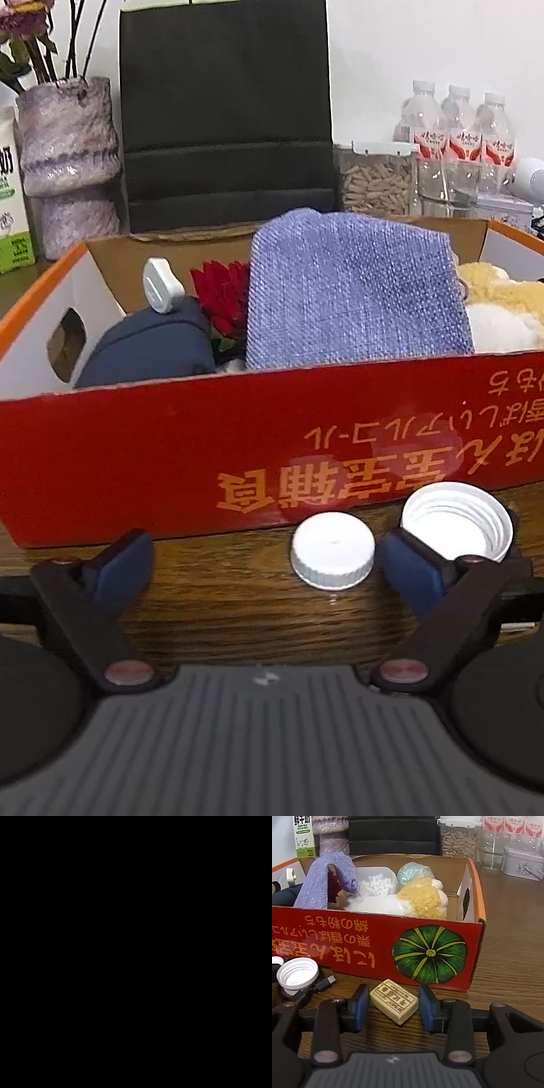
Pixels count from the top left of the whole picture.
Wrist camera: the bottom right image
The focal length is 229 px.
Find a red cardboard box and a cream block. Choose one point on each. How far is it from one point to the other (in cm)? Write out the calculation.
Red cardboard box: at (344, 932), depth ≈ 18.3 cm
Cream block: at (394, 1001), depth ≈ 15.5 cm
Offset across the image ≈ 6.3 cm
Depth offset = 18.3 − 15.5 = 2.8 cm
Distance = √(offset across the image² + depth offset²) = √(6.3² + 2.8²) = 6.9 cm
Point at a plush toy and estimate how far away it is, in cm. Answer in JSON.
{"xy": [418, 898], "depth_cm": 23.2}
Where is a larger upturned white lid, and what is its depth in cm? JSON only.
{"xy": [297, 972], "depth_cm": 19.6}
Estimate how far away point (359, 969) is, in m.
0.203
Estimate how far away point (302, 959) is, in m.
0.206
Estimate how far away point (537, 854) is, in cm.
50.1
